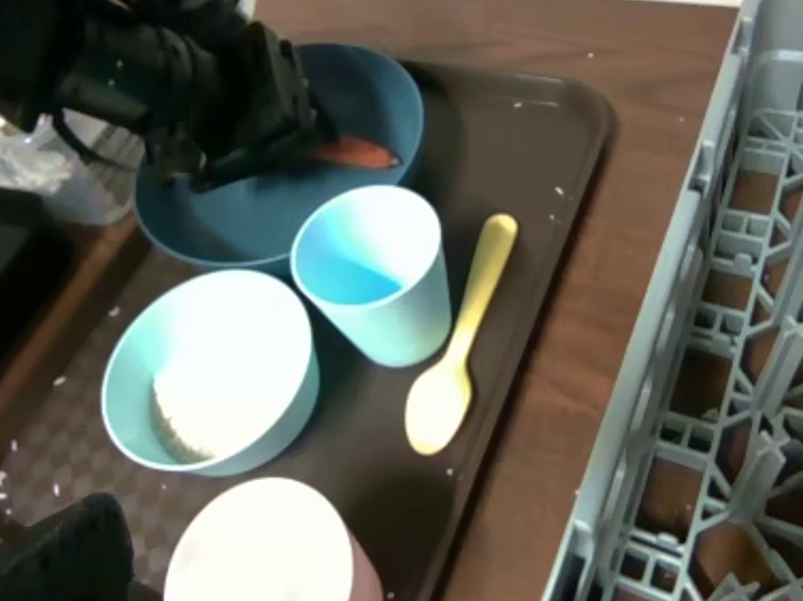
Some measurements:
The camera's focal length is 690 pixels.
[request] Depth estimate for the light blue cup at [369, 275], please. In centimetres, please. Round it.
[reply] ~39 centimetres.
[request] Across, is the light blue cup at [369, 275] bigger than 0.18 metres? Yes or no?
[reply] No.
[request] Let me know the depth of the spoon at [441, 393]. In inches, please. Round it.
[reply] ~15 inches.
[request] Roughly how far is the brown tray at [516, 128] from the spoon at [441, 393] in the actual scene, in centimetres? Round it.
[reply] ~21 centimetres.
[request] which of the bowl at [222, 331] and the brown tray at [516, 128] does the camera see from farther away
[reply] The brown tray.
